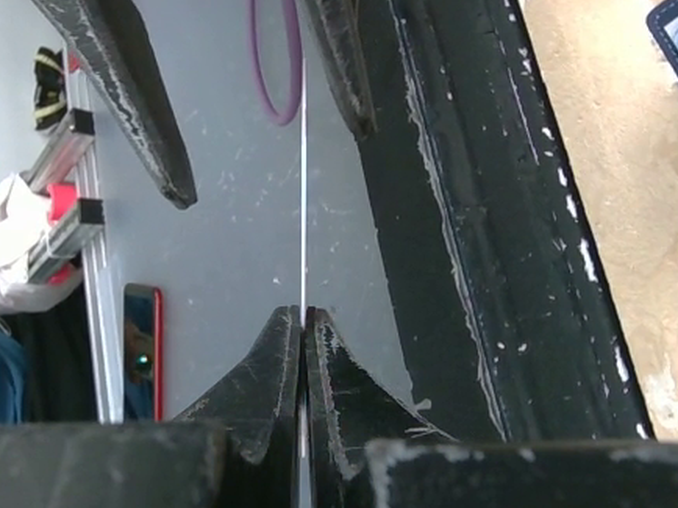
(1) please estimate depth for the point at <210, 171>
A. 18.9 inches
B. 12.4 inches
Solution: A.
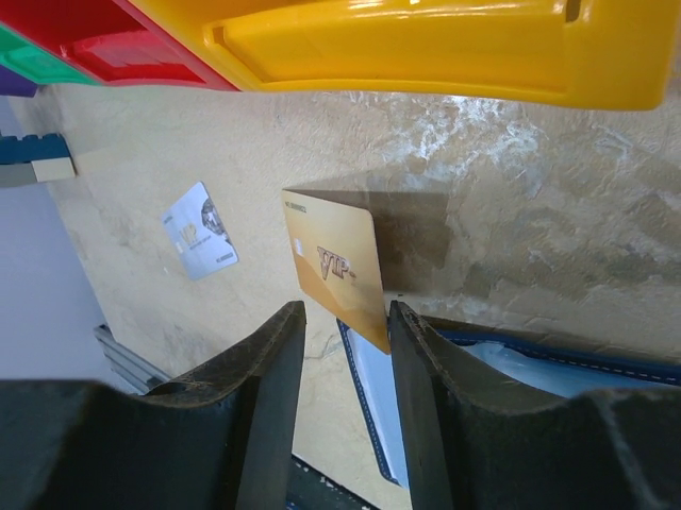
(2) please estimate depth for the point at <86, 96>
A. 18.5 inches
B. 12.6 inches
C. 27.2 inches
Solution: B.
